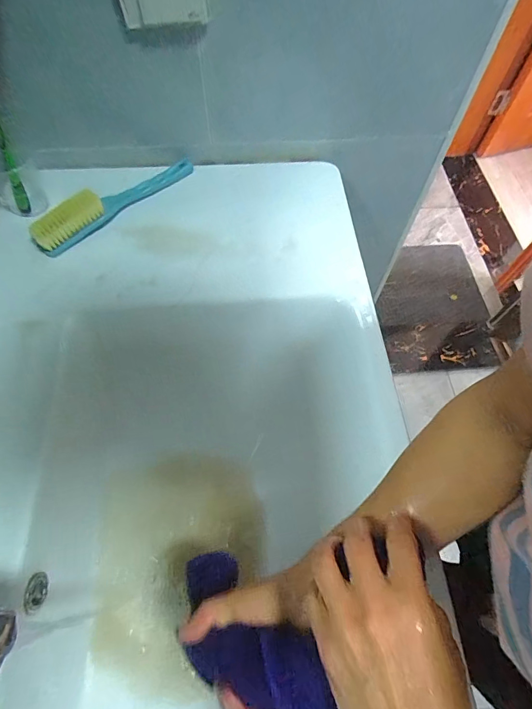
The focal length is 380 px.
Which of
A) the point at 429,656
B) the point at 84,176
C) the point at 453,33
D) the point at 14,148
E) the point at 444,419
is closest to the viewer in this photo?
the point at 429,656

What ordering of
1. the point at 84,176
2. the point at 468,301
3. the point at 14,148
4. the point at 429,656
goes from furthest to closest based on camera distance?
the point at 468,301 > the point at 84,176 > the point at 14,148 > the point at 429,656

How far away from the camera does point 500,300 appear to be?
53.79 inches

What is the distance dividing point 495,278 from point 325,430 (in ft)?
4.461

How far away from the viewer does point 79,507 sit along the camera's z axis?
0.442 metres

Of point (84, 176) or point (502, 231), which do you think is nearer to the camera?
point (84, 176)

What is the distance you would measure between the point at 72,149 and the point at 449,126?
1.712 ft

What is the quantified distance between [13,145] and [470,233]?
1.612 m

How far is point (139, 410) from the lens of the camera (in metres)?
0.467

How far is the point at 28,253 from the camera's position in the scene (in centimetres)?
46.3

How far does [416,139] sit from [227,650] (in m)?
0.656

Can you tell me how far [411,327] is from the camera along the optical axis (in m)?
1.372

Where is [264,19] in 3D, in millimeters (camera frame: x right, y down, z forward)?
(-1, -351, 394)

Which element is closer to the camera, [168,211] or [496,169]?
[168,211]

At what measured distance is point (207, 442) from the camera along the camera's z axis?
47.9 cm

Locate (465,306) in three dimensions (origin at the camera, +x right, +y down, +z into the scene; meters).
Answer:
(0.755, -0.183, 1.418)

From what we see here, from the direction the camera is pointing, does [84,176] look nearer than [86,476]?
No

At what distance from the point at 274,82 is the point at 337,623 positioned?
55.4cm

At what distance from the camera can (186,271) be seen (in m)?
0.459

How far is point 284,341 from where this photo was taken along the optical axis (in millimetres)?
474

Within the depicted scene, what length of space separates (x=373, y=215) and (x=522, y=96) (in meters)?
1.400

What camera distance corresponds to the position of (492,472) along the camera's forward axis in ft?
0.862

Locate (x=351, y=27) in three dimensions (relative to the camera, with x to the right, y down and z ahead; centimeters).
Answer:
(8.5, -32.7, 37.5)
